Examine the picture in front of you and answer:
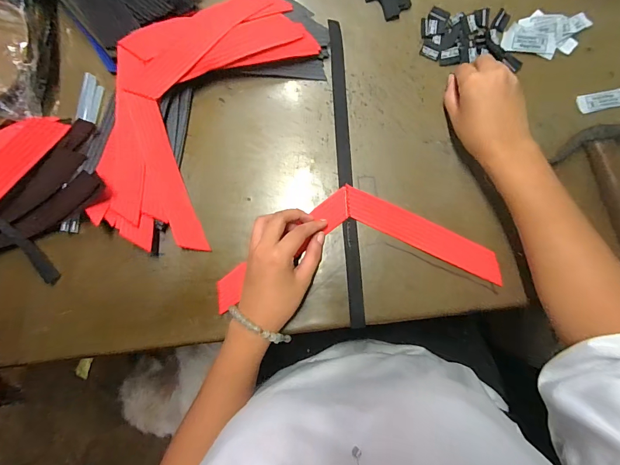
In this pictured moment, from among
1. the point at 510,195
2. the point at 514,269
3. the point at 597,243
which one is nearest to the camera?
the point at 597,243

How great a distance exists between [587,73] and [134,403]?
1.195 meters

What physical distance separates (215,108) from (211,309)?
0.789ft

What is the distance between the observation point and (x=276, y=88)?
425mm

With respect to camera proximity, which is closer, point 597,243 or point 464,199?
point 597,243

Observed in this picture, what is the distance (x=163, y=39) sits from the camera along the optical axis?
384mm

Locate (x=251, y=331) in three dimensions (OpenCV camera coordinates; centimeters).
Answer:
(-5.8, 9.8, 34.2)

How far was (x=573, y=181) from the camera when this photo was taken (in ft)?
1.338

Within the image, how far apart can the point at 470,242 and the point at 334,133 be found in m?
0.202

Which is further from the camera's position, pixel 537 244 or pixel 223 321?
pixel 223 321

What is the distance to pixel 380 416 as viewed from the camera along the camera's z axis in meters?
0.269

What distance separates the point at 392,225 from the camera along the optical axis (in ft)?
1.306

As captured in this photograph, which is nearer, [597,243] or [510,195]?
[597,243]

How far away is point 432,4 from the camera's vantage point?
42.9 cm

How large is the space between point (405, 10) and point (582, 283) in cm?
36.5

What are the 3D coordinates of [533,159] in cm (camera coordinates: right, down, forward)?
(20.9, -6.8, 32.3)

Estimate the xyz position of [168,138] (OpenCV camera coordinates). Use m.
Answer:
(-0.166, -0.110, 0.405)

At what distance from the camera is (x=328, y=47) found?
42.3cm

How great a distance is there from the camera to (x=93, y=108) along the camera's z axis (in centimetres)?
42.0

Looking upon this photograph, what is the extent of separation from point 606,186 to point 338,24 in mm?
364

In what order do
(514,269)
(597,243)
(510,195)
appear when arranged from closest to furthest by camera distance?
(597,243), (510,195), (514,269)

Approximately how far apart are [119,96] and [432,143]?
0.359 meters

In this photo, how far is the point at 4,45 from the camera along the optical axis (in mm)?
379
